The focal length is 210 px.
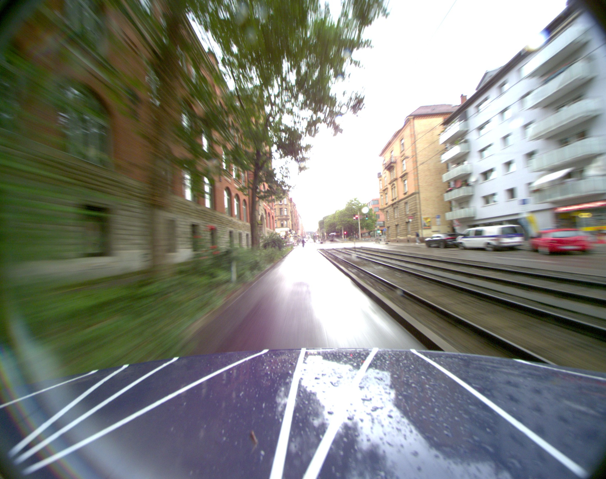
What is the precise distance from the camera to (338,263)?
22.6 m

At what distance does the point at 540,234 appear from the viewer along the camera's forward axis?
62.4 feet

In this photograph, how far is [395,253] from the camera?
2975cm

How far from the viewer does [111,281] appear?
801cm

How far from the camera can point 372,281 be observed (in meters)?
11.7

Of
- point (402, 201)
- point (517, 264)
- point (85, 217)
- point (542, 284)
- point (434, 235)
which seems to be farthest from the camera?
point (402, 201)

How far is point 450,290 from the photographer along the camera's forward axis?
8.53m

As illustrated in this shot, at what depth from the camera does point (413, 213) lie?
1350 inches

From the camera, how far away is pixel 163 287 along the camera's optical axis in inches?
193

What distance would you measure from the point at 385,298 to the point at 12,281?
8721 mm

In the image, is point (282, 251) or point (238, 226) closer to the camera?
point (282, 251)

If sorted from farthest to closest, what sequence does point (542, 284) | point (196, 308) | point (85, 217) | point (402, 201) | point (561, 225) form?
point (402, 201) → point (561, 225) → point (542, 284) → point (196, 308) → point (85, 217)

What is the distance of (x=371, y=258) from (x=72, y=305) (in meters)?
24.3

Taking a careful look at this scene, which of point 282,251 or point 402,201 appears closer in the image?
point 282,251

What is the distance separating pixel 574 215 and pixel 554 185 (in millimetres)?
2941

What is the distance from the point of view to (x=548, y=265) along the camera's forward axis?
41.0 ft

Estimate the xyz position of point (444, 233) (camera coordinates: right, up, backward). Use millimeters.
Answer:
(21475, 1291, -32545)

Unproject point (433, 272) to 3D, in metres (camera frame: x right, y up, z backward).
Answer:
(7.42, -1.77, -12.24)

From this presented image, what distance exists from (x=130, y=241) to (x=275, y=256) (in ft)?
23.2

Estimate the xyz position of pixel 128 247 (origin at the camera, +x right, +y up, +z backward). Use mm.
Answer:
(-7367, -234, -8918)

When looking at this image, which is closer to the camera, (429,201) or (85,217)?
(85,217)

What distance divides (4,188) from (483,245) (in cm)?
2308

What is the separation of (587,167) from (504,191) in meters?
6.70
